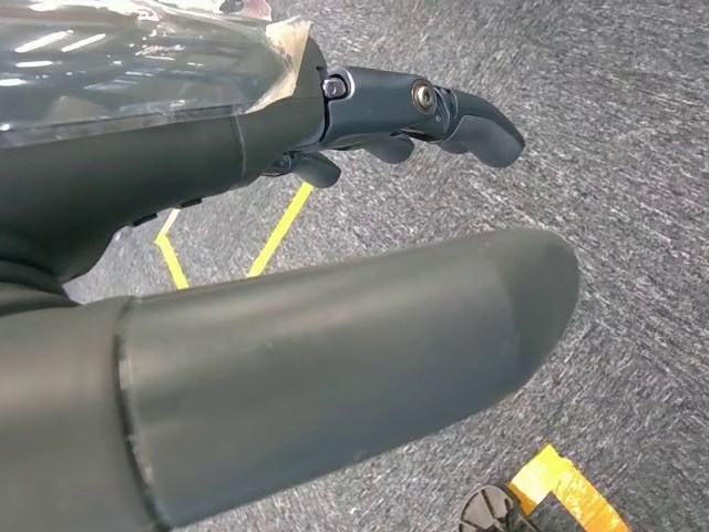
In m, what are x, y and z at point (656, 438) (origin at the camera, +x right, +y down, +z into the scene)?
(0.281, 0.161, 0.419)

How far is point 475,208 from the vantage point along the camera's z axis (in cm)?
61.1

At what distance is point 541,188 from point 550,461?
0.31 m

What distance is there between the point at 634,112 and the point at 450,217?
0.25 metres

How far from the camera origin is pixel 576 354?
485mm

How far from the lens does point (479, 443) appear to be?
53.5cm

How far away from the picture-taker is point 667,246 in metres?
0.45

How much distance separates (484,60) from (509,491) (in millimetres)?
554

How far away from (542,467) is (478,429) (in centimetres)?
8.2

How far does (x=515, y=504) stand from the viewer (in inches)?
19.07

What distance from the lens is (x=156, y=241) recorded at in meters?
1.20

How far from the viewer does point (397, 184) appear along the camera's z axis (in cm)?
71.3

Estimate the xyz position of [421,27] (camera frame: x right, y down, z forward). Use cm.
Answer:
(10.9, -38.5, 75.8)

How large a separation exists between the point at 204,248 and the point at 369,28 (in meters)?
0.55

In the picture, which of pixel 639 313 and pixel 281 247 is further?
pixel 281 247

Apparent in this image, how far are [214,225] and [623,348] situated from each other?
2.696 feet

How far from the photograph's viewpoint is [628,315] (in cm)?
45.9

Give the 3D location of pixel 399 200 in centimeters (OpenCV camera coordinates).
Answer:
(6.7, -9.7, 70.3)

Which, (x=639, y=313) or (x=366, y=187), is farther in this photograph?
(x=366, y=187)

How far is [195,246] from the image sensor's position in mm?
1068

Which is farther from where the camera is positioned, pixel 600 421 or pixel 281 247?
pixel 281 247
